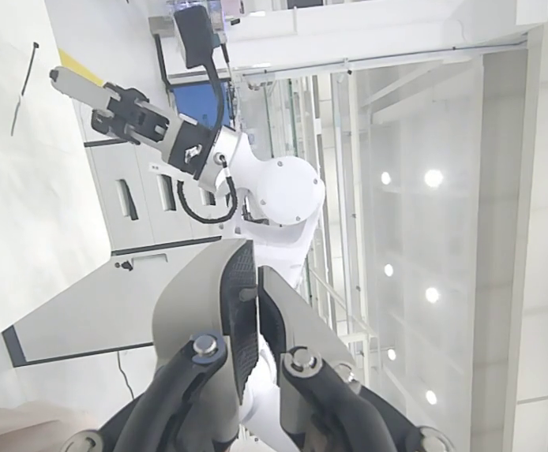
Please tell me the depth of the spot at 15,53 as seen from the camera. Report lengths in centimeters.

Somewhere near 42.9 cm.

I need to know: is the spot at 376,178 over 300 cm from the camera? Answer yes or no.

yes

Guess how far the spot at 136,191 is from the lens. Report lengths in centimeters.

Looks like 110.0 cm.

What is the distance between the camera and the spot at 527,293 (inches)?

102.3 in or so.

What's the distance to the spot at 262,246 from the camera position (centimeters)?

That's 42.3 cm.

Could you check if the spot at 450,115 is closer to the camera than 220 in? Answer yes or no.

yes

